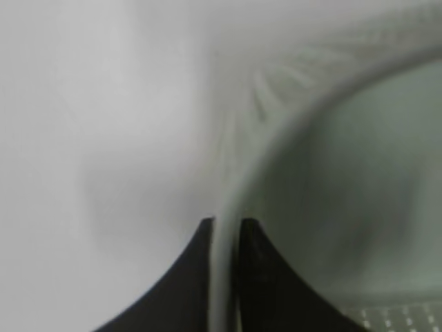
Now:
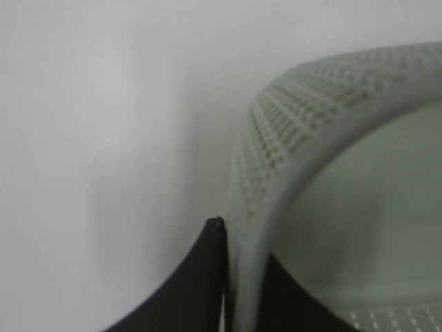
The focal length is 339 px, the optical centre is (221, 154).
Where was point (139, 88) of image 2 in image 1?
[146, 125]
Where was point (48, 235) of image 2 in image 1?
[59, 280]
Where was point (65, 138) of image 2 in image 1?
[66, 185]
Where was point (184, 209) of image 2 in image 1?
hidden
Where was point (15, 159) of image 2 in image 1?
[13, 209]
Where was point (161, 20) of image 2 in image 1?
[170, 42]
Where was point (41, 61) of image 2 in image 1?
[27, 102]
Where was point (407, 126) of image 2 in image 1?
out of view
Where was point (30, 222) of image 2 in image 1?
[38, 269]
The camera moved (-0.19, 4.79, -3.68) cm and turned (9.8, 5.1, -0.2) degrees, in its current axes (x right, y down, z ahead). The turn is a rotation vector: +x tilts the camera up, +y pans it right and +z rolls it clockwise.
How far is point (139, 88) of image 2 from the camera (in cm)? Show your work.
Match in image 1: (146, 125)
Lens distortion: small
Corrected for the turn = (146, 125) rotated by (-9.8, -5.1, 0.2) degrees = (114, 183)
Disparity in y = 183 - 88 = 95 px
Pixels from centre = 183 - 154 = 29 px
Depth = (focal length * move down - pixels from centre * move ahead) / disparity = (339 * 4.79 - 29 * (-3.68)) / 95 = (1623.81 - (-106.72)) / 95 = 1730.53 / 95 = 18.2 cm
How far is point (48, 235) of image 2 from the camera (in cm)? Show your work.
Match in image 1: (59, 280)
Lens distortion: small
Corrected for the turn = (59, 280) rotated by (-9.8, -5.1, 0.2) degrees = (3, 359)
Disparity in y = 359 - 235 = 124 px
Pixels from centre = 359 - 154 = 205 px
Depth = (focal length * move down - pixels from centre * move ahead) / disparity = (339 * 4.79 - 205 * (-3.68)) / 124 = (1623.81 - (-754.4)) / 124 = 2378.21 / 124 = 19.2 cm
